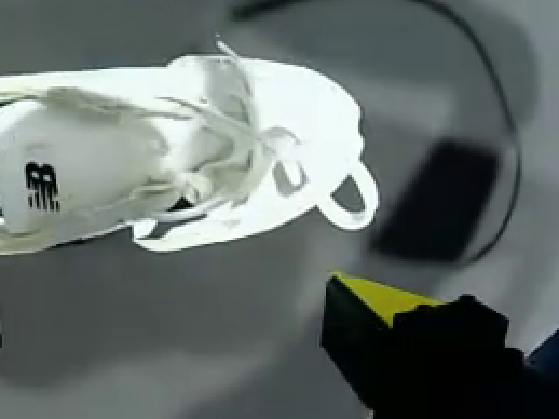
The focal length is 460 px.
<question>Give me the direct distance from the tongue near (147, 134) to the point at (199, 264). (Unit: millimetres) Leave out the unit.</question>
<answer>129</answer>
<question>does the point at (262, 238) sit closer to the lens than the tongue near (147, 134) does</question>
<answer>no</answer>
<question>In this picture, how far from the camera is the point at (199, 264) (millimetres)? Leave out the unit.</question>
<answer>297</answer>
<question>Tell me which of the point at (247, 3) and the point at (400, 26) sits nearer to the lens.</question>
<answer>point at (247, 3)</answer>
